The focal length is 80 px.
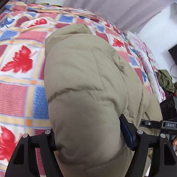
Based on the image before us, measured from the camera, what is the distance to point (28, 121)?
171mm

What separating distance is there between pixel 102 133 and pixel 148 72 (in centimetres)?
82.6

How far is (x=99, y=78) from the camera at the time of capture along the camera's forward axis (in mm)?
98

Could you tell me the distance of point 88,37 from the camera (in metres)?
0.132

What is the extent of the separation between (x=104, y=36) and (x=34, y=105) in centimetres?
62.2

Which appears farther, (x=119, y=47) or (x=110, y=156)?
(x=119, y=47)

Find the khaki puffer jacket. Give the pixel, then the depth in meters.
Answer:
[85,84], 0.090 meters

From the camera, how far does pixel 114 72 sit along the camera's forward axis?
4.53 inches

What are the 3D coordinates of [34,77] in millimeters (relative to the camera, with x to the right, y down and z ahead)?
(-185, -41, 242)

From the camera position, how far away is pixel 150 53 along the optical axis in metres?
0.764

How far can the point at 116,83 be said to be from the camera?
0.107 meters

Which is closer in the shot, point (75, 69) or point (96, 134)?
point (96, 134)

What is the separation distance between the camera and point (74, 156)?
0.211 feet

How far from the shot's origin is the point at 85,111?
8.1 centimetres

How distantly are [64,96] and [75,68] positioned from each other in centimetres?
3.5

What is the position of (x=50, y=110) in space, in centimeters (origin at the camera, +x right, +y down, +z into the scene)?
(-4.5, 2.5, 9.1)

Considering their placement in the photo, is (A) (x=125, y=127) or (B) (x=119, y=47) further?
(B) (x=119, y=47)

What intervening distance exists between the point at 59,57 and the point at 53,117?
0.252 ft
